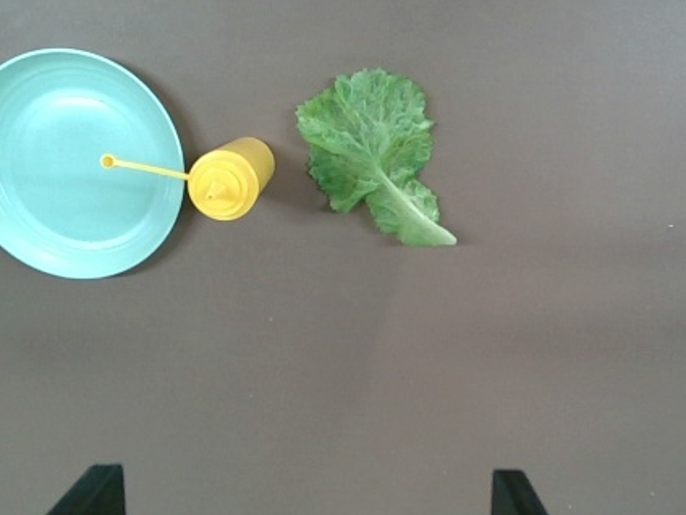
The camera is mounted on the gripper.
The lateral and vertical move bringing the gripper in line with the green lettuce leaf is 2.1 centimetres right and 12.5 centimetres up.
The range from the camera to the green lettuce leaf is 53.6 centimetres.
